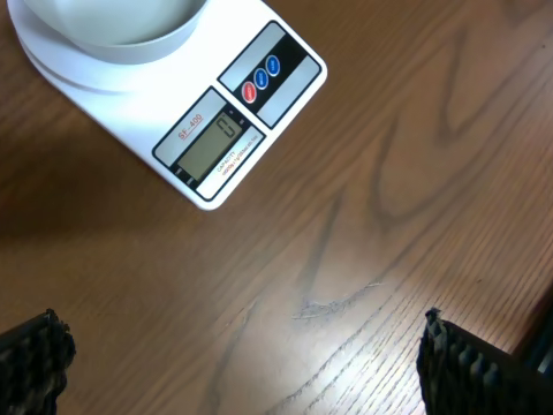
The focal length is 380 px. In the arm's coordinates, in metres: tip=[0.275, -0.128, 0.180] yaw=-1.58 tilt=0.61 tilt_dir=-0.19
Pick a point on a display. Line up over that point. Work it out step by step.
Display: at (203, 155)
Spot straight below the gripper: (214, 287)
Offset right in the image ~ -0.011 m
Offset up in the image ~ 0.095 m
Image right, in the arm's axes = (cos(yaw), sin(yaw)) = (cos(-1.58), sin(-1.58)) = (-0.009, -1.000)
Image up, in the arm's axes = (-sin(yaw), cos(yaw)) = (1.000, -0.009)
Move = offset right * image right + offset up * image up = -0.011 * (-0.009, -1.000) + 0.095 * (1.000, -0.009) = (0.095, 0.010) m
Goal = tip + move = (0.275, -0.128) + (0.095, 0.010) = (0.370, -0.118) m
Distance to move = sqrt(0.095**2 + 0.010**2) = 0.096 m
Lined up before the move (within 0.02 m)? 0.096 >= 0.02, so no
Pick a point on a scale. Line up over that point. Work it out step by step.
Scale: at (201, 107)
Spot straight below the gripper: (214, 287)
Offset right in the image ~ -0.013 m
Offset up in the image ~ 0.130 m
Image right, in the arm's axes = (cos(yaw), sin(yaw)) = (cos(-1.58), sin(-1.58)) = (-0.009, -1.000)
Image up, in the arm's axes = (-sin(yaw), cos(yaw)) = (1.000, -0.009)
Move = offset right * image right + offset up * image up = -0.013 * (-0.009, -1.000) + 0.130 * (1.000, -0.009) = (0.130, 0.012) m
Goal = tip + move = (0.275, -0.128) + (0.130, 0.012) = (0.405, -0.116) m
Distance to move = sqrt(0.130**2 + 0.012**2) = 0.131 m
Lined up before the move (within 0.02 m)? 0.131 >= 0.02, so no
